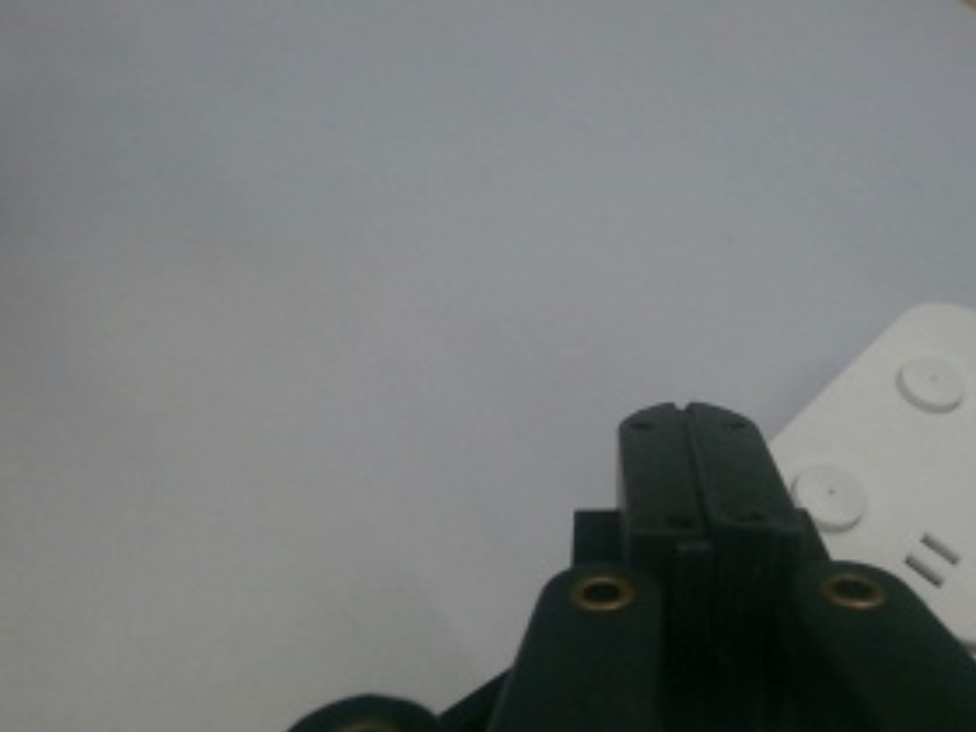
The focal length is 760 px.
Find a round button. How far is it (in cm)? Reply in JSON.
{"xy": [827, 485], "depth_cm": 14.9}
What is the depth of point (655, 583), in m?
0.073
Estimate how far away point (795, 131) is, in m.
0.285
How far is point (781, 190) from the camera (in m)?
0.261
